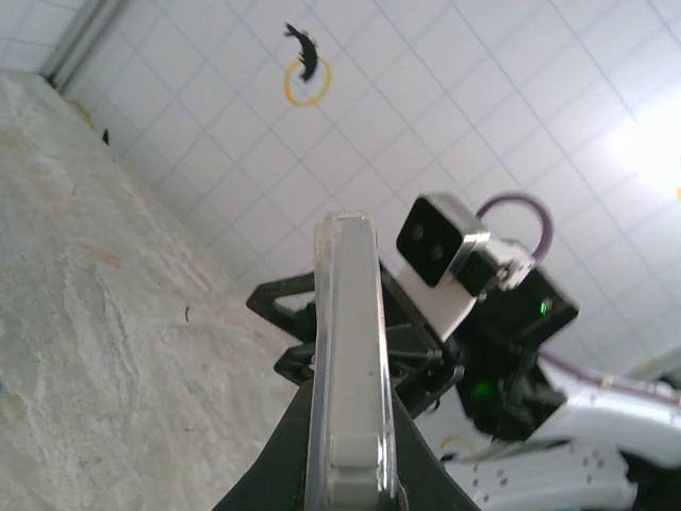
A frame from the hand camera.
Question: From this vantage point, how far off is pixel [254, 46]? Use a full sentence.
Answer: Seen from the camera, pixel [254, 46] lies at a depth of 63.7 cm.

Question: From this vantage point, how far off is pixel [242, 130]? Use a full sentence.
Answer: Seen from the camera, pixel [242, 130] lies at a depth of 68.4 cm.

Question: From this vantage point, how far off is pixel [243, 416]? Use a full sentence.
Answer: Seen from the camera, pixel [243, 416] lies at a depth of 51.7 cm.

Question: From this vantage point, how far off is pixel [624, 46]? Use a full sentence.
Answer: Seen from the camera, pixel [624, 46] lies at a depth of 57.3 cm.

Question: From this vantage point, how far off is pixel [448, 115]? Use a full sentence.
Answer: Seen from the camera, pixel [448, 115] lies at a depth of 63.4 cm.

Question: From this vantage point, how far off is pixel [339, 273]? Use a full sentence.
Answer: Seen from the camera, pixel [339, 273] lies at a depth of 8.0 cm.

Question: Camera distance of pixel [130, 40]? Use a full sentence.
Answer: The distance between the lens and pixel [130, 40] is 66.0 cm.

